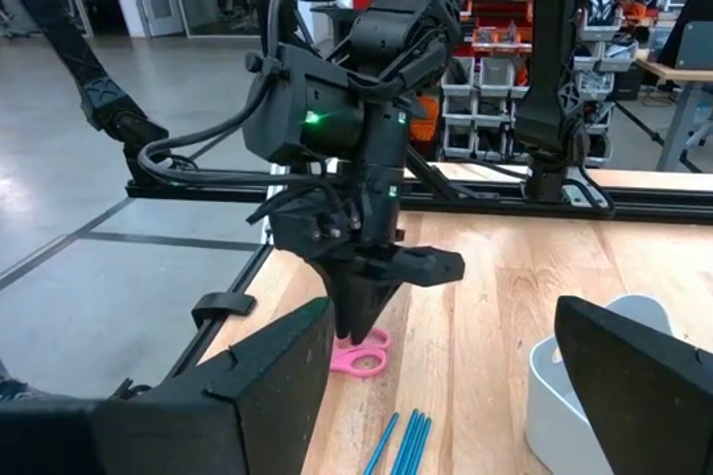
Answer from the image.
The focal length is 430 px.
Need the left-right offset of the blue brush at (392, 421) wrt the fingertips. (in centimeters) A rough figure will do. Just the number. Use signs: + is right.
-2
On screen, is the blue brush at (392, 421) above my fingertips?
no
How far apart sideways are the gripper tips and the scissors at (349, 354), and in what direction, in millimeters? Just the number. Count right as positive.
-61
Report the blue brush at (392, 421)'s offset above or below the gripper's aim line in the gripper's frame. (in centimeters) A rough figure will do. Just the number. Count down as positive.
19
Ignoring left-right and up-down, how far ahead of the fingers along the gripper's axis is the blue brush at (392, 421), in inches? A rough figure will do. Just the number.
7
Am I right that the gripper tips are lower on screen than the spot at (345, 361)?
no
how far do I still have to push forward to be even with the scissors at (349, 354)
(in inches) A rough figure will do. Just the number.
9
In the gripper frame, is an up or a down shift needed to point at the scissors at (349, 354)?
down
